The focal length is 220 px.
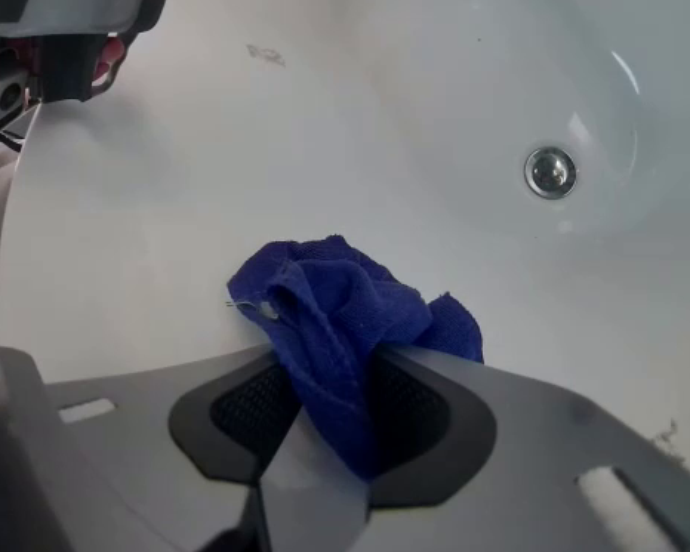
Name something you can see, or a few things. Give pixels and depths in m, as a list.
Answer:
- crumpled blue terry cloth (339,310): 0.103 m

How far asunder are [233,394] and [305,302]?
0.046 metres

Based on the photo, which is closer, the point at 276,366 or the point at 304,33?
the point at 276,366

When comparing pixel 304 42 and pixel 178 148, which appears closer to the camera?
pixel 178 148

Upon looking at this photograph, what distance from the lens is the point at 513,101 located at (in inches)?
8.29

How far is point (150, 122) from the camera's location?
132 millimetres

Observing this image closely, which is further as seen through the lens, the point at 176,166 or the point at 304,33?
the point at 304,33

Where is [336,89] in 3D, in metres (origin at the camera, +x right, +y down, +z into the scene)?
(-0.012, -0.299, 0.283)

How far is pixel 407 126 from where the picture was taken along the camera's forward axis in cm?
31.4

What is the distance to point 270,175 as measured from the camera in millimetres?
198

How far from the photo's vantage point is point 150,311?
0.127m

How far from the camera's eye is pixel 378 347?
0.102 metres

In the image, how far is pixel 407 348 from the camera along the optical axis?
3.98 inches

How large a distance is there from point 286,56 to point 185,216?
0.307 metres

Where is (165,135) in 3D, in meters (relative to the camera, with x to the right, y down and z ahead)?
(-0.163, -0.119, 0.141)

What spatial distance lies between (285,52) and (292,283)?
384mm

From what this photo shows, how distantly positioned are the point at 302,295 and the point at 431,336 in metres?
0.069

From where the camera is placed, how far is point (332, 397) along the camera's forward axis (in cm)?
9.1
